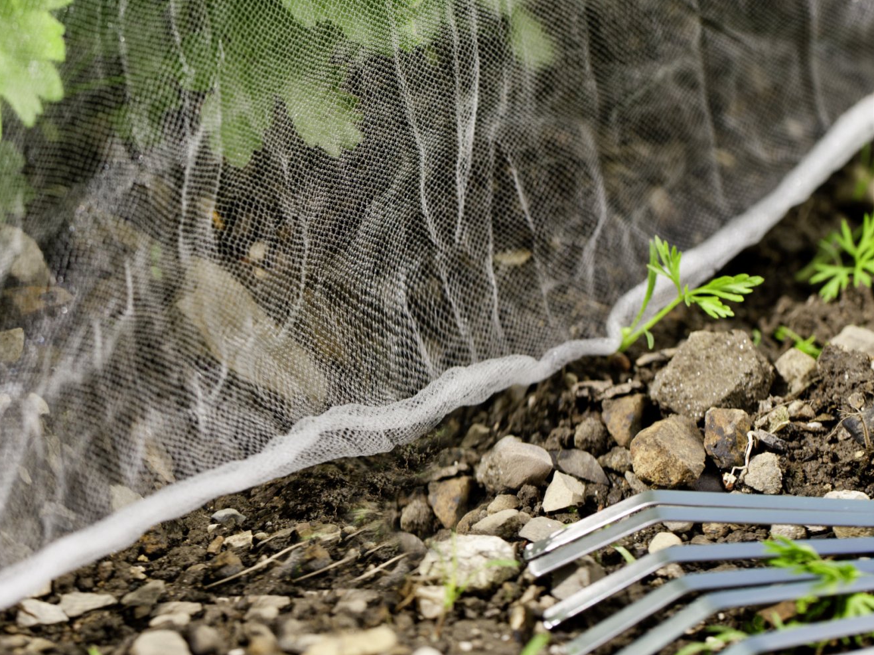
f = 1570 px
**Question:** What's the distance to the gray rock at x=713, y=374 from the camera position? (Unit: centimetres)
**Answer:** 52.6 cm

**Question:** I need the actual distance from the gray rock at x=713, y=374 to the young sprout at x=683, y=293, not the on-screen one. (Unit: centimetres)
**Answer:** 2.9 cm

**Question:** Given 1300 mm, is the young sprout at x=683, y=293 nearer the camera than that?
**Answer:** Yes

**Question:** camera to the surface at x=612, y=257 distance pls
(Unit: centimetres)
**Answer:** 56.6 cm

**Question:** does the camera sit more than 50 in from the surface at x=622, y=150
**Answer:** No

